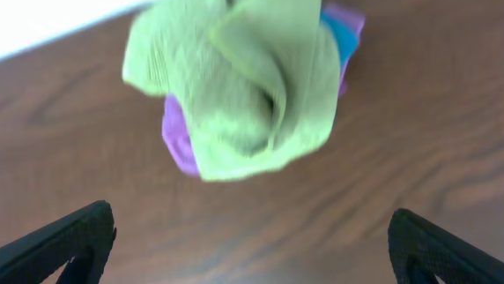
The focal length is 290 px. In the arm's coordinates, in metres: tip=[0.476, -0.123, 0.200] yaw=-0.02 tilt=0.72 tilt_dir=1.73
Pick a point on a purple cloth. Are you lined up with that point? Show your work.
Purple cloth: at (175, 130)
Where the gripper would land, going straight down: (283, 214)
Error right in the picture ≈ -0.103 m
Error up in the picture ≈ 0.081 m
Picture right, in the arm's axes = (cos(yaw), sin(yaw)) = (cos(-0.02), sin(-0.02)) = (1.000, -0.020)
Picture up, in the arm's axes = (-sin(yaw), cos(yaw)) = (0.020, 1.000)
Move = error right × picture right + error up × picture up = -0.103 × (1.000, -0.020) + 0.081 × (0.020, 1.000) = (-0.101, 0.083) m
Target = tip + move = (0.476, -0.123) + (-0.101, 0.083) = (0.375, -0.040) m
Length of the move = √((-0.101)² + 0.083²) = 0.131 m
Lined up (within 0.02 m)? 0.131 ≥ 0.02, so no
